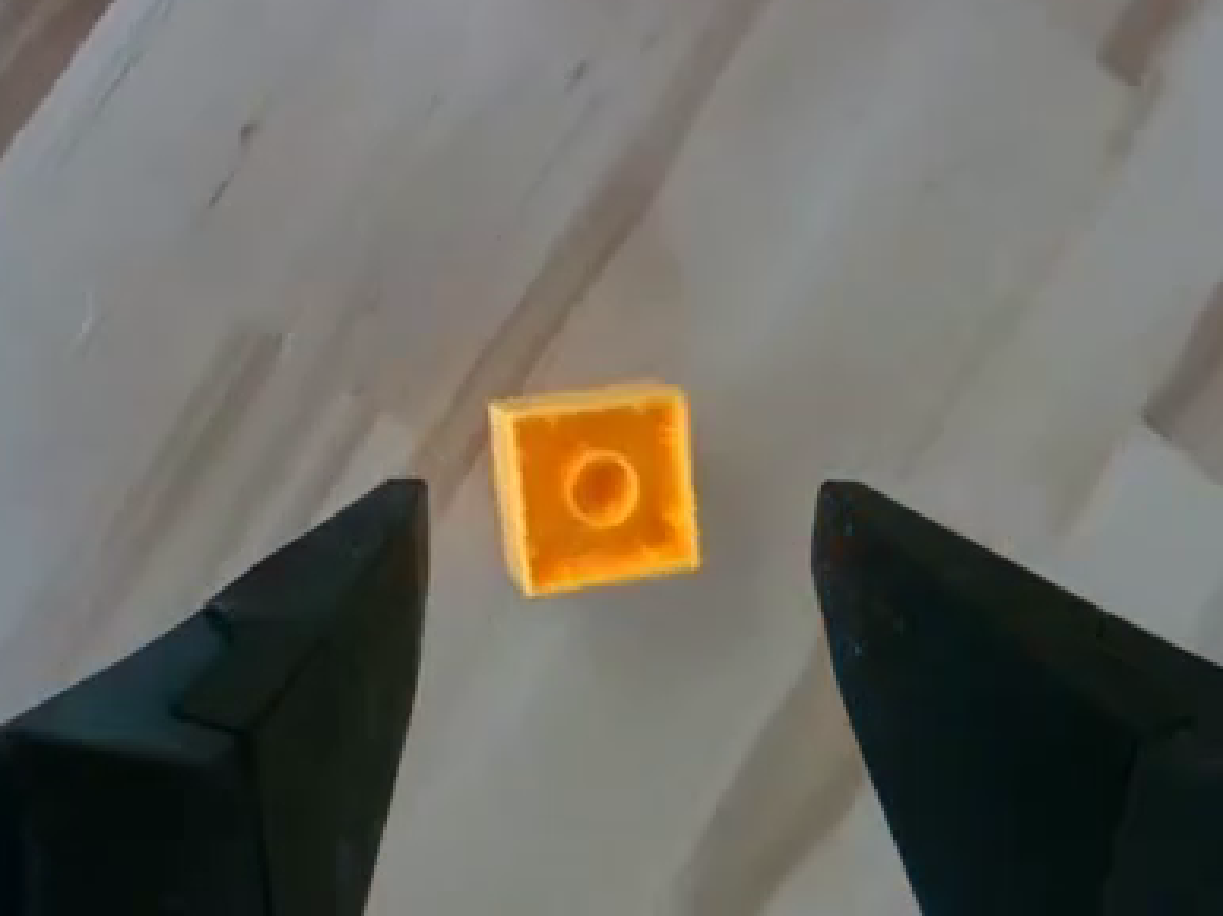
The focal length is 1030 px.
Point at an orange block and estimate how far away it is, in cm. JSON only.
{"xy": [590, 458], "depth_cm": 18.0}
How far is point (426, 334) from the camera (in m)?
0.193
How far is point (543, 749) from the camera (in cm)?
20.6
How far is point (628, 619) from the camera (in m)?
0.207
